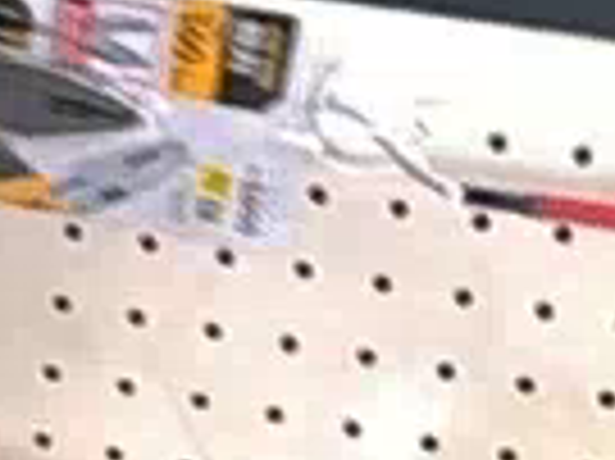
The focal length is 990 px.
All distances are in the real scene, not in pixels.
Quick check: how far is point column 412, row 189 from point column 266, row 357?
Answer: The distance of point column 412, row 189 from point column 266, row 357 is about 0.083 m.
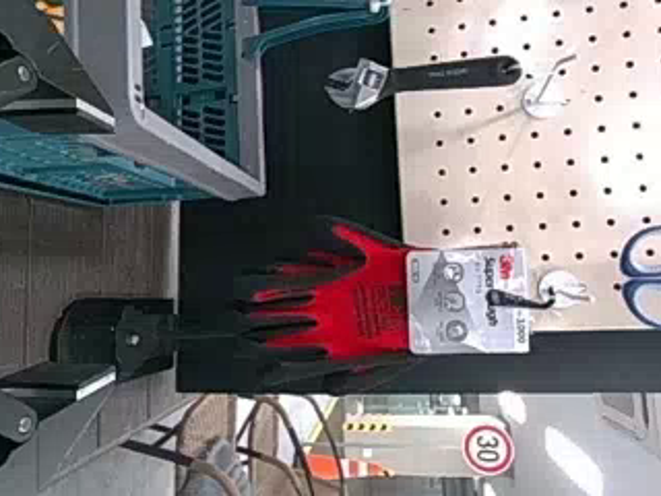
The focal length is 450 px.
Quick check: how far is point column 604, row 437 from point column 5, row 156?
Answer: The distance of point column 604, row 437 from point column 5, row 156 is about 5.170 m.
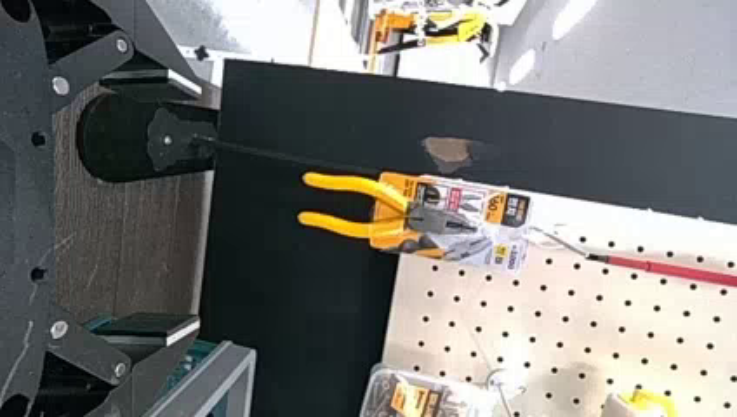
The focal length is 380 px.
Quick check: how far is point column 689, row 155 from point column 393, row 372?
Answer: The distance of point column 689, row 155 from point column 393, row 372 is about 0.406 m.
